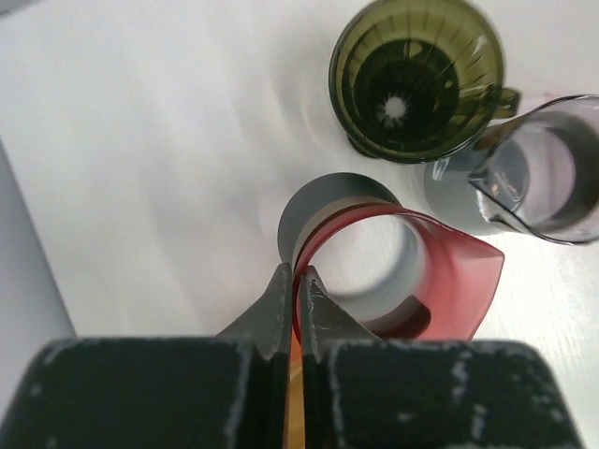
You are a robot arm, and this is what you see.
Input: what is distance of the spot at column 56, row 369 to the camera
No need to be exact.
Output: 3cm.
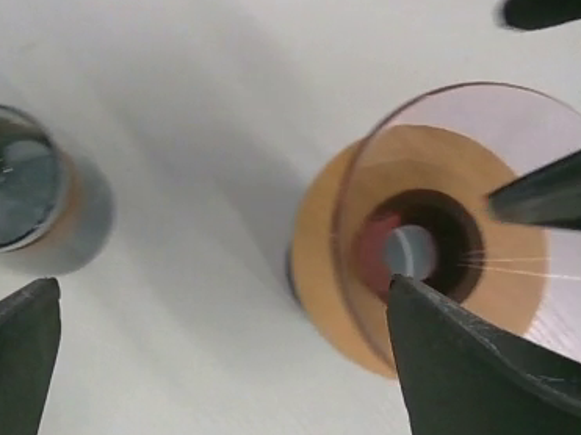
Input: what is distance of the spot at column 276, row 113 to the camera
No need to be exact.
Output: 44cm.
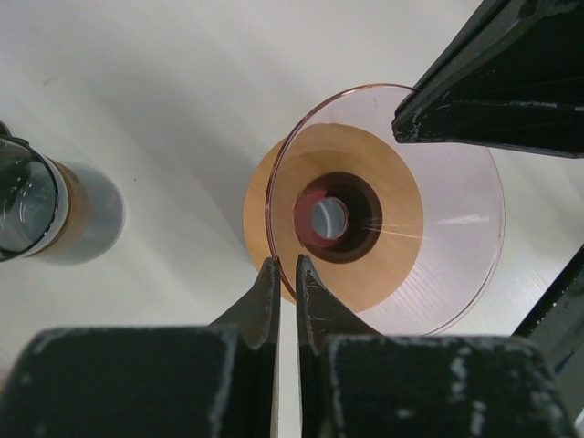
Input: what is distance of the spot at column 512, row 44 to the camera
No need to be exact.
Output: 12cm.
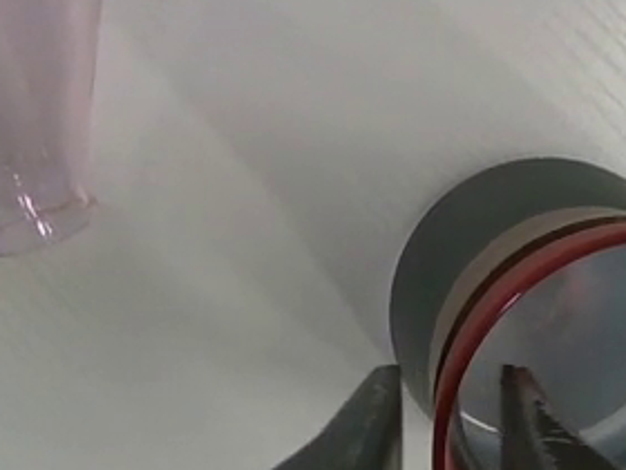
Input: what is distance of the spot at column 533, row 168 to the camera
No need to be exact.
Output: 25cm.
